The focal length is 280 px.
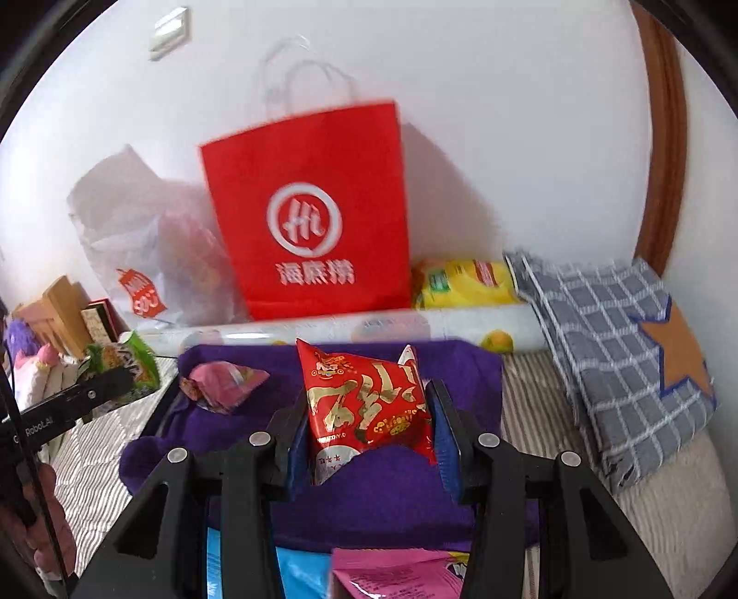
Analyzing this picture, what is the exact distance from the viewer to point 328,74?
264 millimetres

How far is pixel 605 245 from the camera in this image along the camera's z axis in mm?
372

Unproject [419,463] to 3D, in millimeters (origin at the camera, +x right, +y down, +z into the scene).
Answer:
(35, 120, 205)

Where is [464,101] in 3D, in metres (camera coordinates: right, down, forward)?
(0.115, -0.275, 0.278)

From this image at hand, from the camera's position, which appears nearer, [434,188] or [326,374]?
[326,374]

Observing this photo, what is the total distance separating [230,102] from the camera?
27.9 cm

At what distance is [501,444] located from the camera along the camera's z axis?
0.072 metres

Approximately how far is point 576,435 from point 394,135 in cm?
33.0

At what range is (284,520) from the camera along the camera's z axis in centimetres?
17.2

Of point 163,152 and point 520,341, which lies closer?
point 520,341

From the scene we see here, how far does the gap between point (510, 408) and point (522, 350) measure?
0.077 meters

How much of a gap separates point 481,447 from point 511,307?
0.899 ft

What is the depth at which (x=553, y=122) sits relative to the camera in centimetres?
27.2

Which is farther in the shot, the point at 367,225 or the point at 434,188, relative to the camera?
the point at 434,188

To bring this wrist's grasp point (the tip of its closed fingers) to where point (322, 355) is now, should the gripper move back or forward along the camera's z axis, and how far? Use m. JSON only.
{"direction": "back", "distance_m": 0.025}

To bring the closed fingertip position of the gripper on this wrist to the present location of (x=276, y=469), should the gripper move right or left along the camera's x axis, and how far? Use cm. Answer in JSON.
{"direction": "left", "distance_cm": 2.9}

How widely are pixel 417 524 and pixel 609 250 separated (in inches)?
20.45

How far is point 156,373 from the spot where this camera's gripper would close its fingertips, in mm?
163

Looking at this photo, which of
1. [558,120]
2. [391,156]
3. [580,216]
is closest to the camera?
[391,156]

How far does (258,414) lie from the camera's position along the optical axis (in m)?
0.262

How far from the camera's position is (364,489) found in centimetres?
19.3

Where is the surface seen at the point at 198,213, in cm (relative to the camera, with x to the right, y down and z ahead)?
(-26.7, -15.2, 35.1)

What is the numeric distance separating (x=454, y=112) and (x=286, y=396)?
1.308 feet

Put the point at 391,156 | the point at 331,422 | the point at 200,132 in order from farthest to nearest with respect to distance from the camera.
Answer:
1. the point at 200,132
2. the point at 391,156
3. the point at 331,422

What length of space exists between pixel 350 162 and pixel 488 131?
208 mm

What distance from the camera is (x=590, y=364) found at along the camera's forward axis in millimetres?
204

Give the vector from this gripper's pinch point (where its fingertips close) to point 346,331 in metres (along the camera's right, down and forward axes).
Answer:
(-0.032, -0.017, 0.176)
